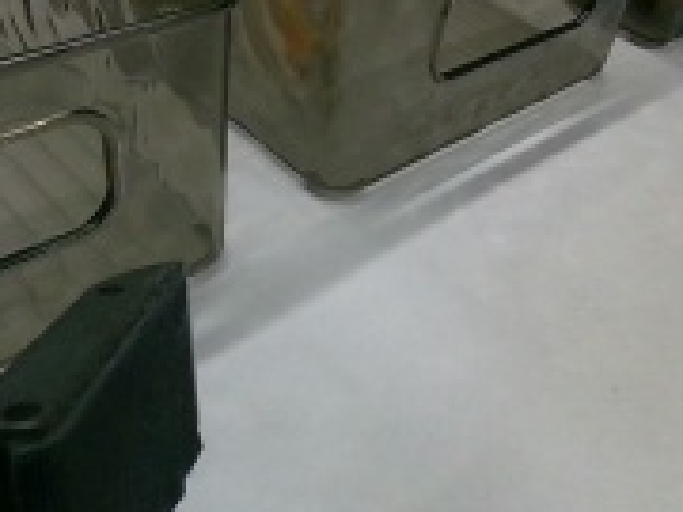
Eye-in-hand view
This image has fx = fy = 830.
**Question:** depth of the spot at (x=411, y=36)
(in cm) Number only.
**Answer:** 22.4

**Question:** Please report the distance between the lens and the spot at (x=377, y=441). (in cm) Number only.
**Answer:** 18.9

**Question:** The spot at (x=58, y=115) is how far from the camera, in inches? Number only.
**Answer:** 6.3

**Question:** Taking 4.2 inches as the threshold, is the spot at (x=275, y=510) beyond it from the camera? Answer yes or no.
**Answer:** yes

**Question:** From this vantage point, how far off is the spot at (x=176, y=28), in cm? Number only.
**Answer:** 16.7

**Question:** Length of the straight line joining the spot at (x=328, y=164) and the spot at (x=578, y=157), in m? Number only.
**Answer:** 0.095

